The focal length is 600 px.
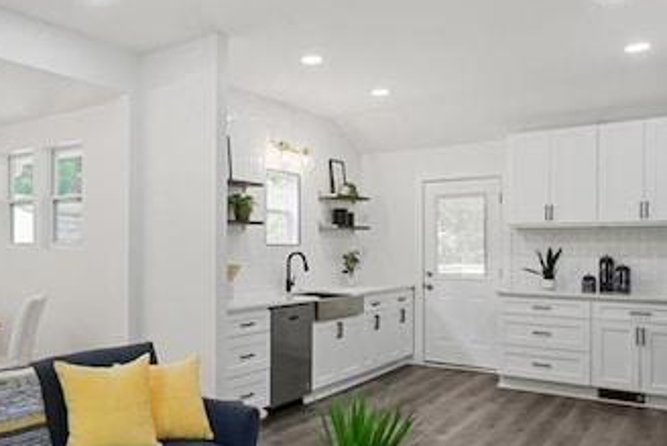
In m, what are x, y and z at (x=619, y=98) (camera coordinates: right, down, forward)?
(2.47, -1.10, 6.02)

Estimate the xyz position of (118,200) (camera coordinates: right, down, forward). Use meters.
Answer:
(-1.61, -0.17, 4.25)

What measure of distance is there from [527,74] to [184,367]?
13.0 feet

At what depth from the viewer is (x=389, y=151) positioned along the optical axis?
7.44m

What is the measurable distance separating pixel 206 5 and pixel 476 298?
15.0ft

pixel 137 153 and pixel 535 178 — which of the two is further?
pixel 535 178

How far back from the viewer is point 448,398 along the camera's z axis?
219 inches

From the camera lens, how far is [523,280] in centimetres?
661

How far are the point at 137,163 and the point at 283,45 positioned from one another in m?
1.36

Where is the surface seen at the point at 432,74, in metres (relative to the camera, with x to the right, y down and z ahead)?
(0.77, -1.23, 5.30)

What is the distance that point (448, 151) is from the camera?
7180 mm

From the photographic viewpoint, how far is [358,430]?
5.36 feet

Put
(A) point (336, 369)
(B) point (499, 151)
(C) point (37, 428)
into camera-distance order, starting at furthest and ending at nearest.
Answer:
(B) point (499, 151), (A) point (336, 369), (C) point (37, 428)

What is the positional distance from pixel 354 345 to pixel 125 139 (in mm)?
2924

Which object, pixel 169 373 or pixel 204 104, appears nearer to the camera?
pixel 169 373

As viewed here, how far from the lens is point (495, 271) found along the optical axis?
6.86 meters

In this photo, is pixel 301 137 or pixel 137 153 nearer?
pixel 137 153

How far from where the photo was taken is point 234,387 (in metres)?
4.20

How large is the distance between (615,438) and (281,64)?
3642 millimetres

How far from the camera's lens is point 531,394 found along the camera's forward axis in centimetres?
592

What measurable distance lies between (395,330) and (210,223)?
3.35 m

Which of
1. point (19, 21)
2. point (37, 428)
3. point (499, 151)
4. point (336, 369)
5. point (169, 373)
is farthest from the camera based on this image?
point (499, 151)

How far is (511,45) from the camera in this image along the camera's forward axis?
15.2 ft
